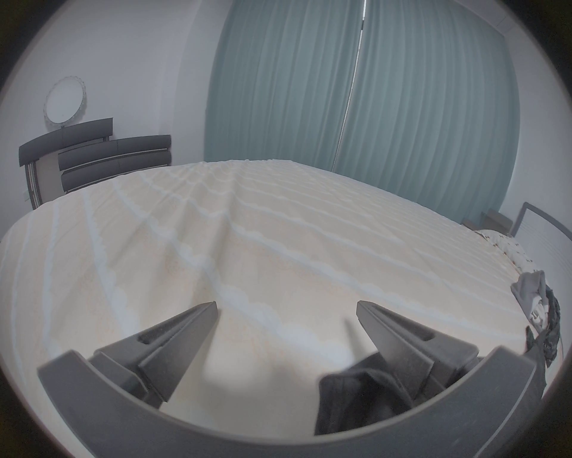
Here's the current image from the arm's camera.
The spot at pixel column 374, row 330 or the spot at pixel column 199, row 174: which one is nearer the camera? The spot at pixel column 374, row 330
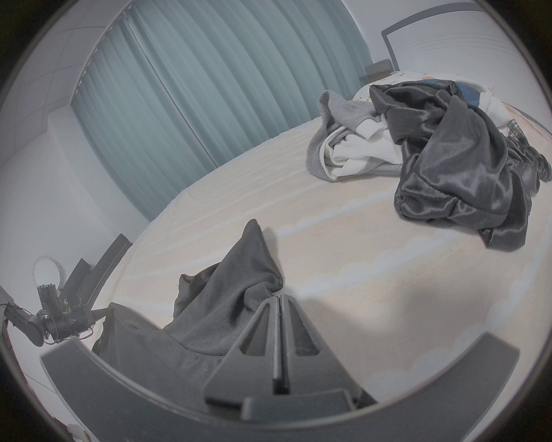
The spot at pixel column 228, row 121 or the spot at pixel column 304, row 285: which one is nearer the camera? The spot at pixel column 304, row 285
